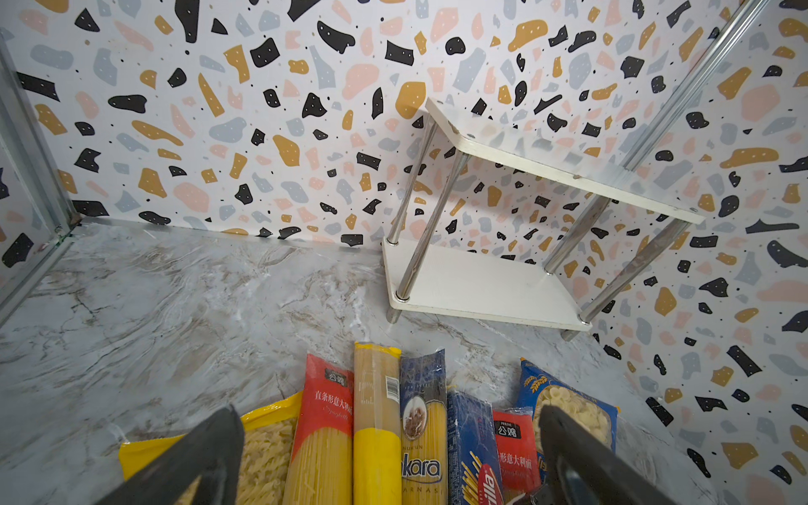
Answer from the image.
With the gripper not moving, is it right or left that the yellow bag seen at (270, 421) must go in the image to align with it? Right
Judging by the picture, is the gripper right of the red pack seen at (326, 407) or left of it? Right
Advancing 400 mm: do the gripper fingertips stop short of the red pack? No
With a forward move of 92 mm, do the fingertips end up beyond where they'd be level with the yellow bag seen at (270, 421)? No
